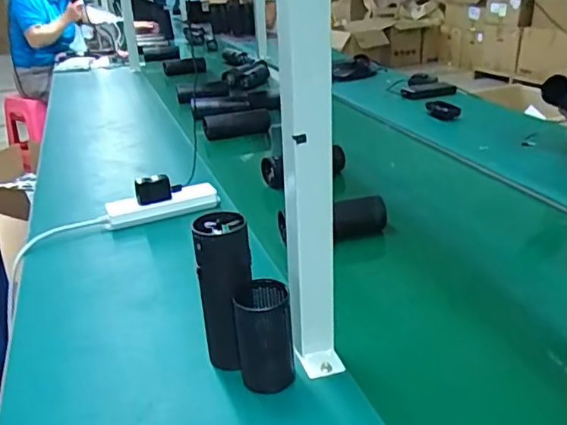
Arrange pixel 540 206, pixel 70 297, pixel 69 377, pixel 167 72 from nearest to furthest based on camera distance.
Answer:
pixel 69 377 → pixel 70 297 → pixel 540 206 → pixel 167 72

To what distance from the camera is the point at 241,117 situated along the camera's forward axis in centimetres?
140.9

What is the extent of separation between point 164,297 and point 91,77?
1.733 m

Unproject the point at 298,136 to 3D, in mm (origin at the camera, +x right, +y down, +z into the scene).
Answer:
(14, -67, 514)

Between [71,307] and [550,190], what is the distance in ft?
3.221

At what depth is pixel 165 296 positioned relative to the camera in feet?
2.444

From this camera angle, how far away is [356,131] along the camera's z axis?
133.4 centimetres

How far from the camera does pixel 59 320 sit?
72.0 centimetres

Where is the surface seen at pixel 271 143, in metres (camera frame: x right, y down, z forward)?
(-0.031, -0.173, 1.447)

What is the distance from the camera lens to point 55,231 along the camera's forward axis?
2.956 ft

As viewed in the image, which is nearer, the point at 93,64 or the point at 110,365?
the point at 110,365

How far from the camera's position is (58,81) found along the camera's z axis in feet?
7.567

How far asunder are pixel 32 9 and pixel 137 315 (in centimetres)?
235.1

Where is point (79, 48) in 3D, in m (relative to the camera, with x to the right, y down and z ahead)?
(-0.941, -0.757, 2.651)

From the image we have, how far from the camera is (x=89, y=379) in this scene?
0.610 m

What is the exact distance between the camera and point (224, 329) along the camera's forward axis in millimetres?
591

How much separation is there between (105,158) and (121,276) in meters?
0.517

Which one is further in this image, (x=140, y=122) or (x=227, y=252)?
(x=140, y=122)

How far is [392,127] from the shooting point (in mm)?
1455

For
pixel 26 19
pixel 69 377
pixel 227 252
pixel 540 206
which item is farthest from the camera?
pixel 26 19

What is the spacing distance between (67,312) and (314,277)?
35.1 centimetres

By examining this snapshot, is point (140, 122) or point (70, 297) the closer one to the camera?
point (70, 297)

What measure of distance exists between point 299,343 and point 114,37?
2211 mm
